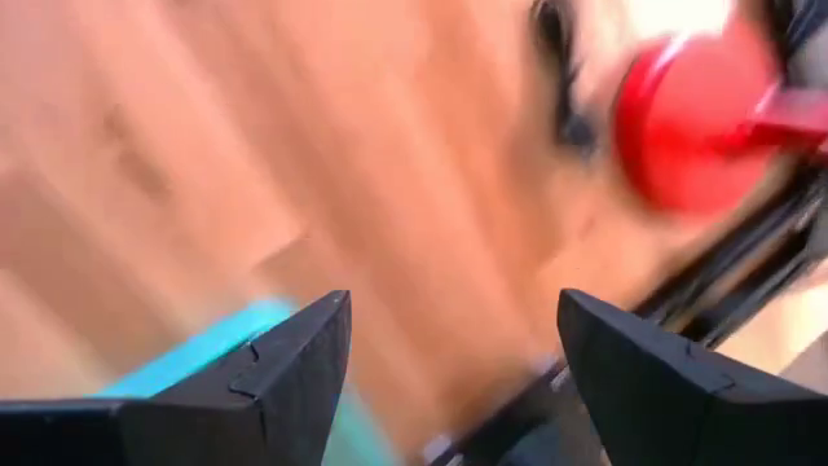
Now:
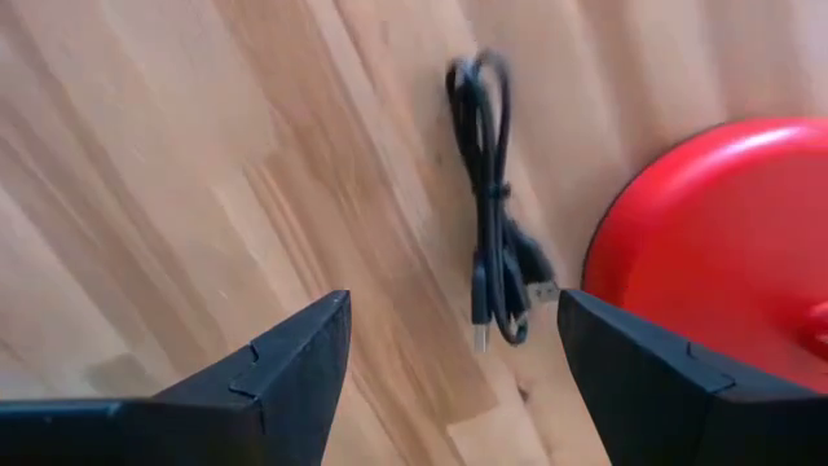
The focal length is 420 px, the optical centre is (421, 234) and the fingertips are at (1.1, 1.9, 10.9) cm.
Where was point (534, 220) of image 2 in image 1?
[589, 93]
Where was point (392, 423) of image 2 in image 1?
[501, 267]
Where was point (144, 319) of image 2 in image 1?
[314, 201]
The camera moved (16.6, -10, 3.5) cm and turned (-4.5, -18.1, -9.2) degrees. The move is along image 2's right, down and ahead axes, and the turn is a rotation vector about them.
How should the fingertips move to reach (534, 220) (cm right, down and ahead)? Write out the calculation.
Match in image 1: (589, 93)
Lens distortion: small
With the camera's turn undone = (589, 93) rotated by (4.5, 18.1, 9.2) degrees = (813, 67)
Disparity in x = 813 - 534 = 279 px
Pixels from centre = 813 - 421 = 392 px
Depth = (focal length * move right - pixels from centre * move ahead) / disparity = (420 * 16.6 - 392 * 3.5) / 279 = (6972 - 1372) / 279 = 5600 / 279 = 20.1 cm
Right of the camera = (x - centre x) * depth / focal length = (534 - 421) * 20.1 / 420 = 5.4 cm
Down from the camera = (y - centre y) * depth / focal length = (220 - 234) * 20.1 / 420 = -0.7 cm
From the fingertips = (right, down, depth) - fingertips = (5.4, -0.7, 20.1) - (1.1, 1.9, 10.9) = (4.3, -2.6, 9.2) cm
Between the fingers? no
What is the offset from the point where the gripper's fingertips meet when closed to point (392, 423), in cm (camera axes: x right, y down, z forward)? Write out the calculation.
Match in image 1: (501, 267)
Lens distortion: small
With the camera's turn undone = (501, 267) rotated by (4.5, 18.1, 9.2) degrees = (647, 261)
Disparity in x = 647 - 392 = 255 px
Pixels from centre = 647 - 421 = 226 px
Depth = (focal length * move right - pixels from centre * move ahead) / disparity = (420 * 16.6 - 226 * 3.5) / 255 = (6972 - 791) / 255 = 6181 / 255 = 24.2 cm
Right of the camera = (x - centre x) * depth / focal length = (392 - 421) * 24.2 / 420 = -1.7 cm
Down from the camera = (y - centre y) * depth / focal length = (423 - 234) * 24.2 / 420 = 10.9 cm
From the fingertips = (right, down, depth) - fingertips = (-1.7, 10.9, 24.2) - (1.1, 1.9, 10.9) = (-2.8, 9.0, 13.3) cm
Between the fingers? no
